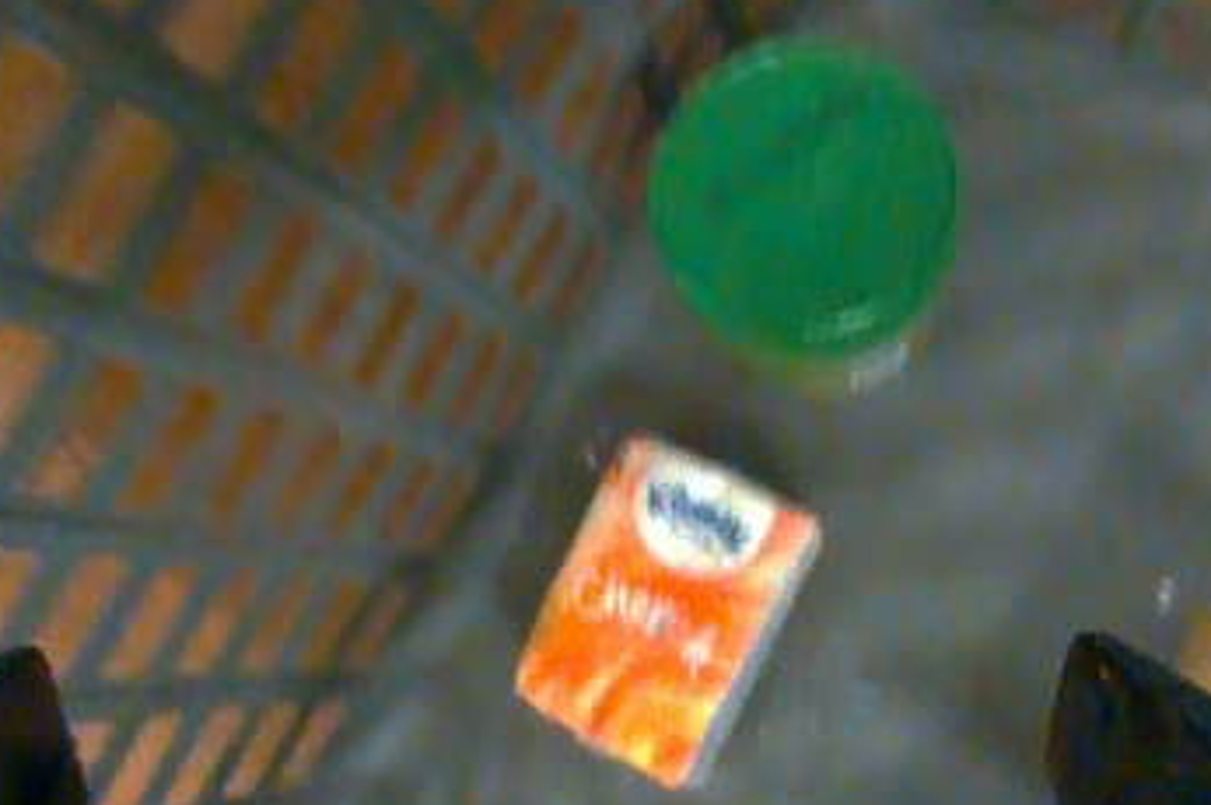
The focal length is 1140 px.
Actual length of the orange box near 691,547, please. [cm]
8 centimeters
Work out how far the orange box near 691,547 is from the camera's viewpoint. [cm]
29 centimeters
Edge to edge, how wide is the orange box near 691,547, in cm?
5 centimeters
